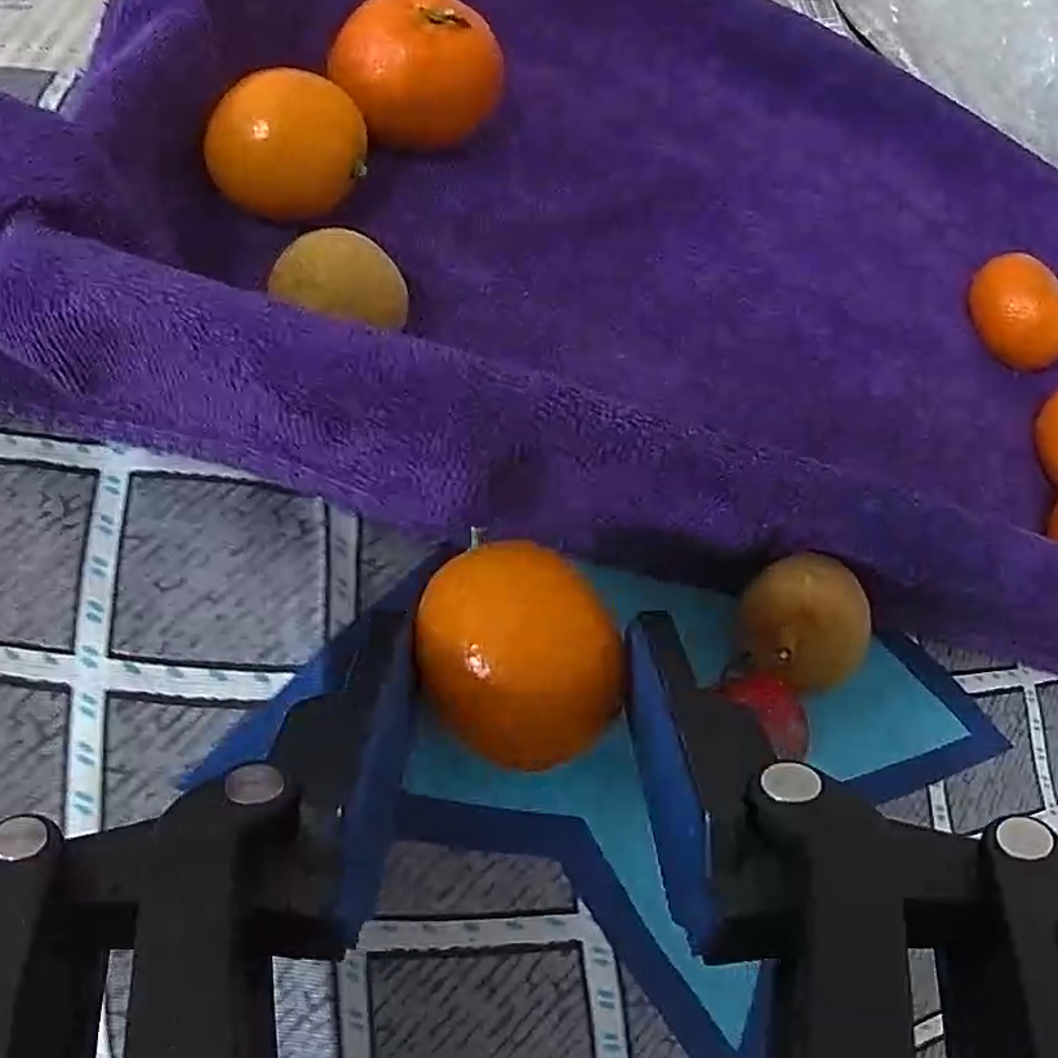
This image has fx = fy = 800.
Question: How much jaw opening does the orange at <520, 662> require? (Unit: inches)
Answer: 1.1 in.

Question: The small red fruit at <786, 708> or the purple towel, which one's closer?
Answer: The small red fruit.

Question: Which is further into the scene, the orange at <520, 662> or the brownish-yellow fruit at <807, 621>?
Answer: The brownish-yellow fruit.

